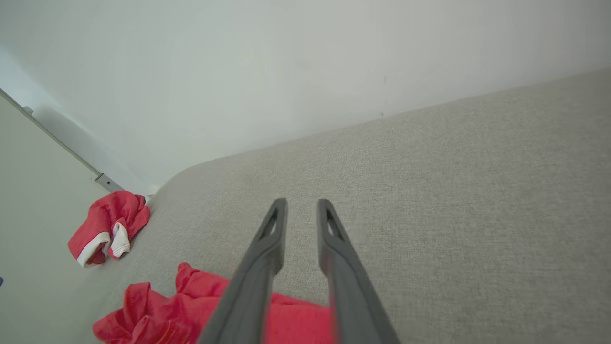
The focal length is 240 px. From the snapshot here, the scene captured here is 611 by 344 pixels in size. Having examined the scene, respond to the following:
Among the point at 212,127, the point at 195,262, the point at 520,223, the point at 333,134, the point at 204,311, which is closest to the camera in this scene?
the point at 520,223

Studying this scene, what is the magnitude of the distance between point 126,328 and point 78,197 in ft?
3.424

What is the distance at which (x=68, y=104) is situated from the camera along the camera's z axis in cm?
87.7

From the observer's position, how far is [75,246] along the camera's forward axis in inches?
16.03

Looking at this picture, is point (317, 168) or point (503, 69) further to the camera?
point (503, 69)

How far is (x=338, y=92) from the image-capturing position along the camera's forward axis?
1.813 feet

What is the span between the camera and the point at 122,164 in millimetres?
1068

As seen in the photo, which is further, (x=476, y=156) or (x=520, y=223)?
(x=476, y=156)

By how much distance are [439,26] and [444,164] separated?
0.322 metres

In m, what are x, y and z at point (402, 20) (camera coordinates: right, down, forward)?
(0.178, -0.276, 0.420)

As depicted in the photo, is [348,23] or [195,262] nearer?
[195,262]

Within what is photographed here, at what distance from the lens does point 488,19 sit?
384 mm

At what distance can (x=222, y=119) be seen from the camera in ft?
2.337

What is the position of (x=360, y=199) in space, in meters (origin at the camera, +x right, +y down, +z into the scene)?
(0.059, 0.029, 0.249)

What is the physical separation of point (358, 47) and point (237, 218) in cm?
40.3

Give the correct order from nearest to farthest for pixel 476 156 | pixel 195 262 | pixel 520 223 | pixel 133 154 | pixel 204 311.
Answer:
pixel 520 223 < pixel 204 311 < pixel 476 156 < pixel 195 262 < pixel 133 154

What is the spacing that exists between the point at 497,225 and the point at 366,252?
101 mm

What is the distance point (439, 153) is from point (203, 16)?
1.827 ft

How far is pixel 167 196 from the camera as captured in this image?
0.508m

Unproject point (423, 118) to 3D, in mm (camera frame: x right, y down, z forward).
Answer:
(164, -74, 324)

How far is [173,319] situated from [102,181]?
3.625ft

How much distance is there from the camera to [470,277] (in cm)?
15.9

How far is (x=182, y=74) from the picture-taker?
2.086 ft
